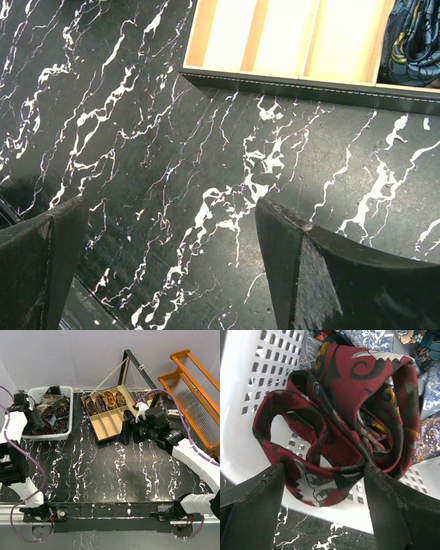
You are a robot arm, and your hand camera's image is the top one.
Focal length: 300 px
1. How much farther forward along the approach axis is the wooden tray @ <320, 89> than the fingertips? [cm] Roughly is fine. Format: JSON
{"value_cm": 14}
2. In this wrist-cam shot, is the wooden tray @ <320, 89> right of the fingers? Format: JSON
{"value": true}
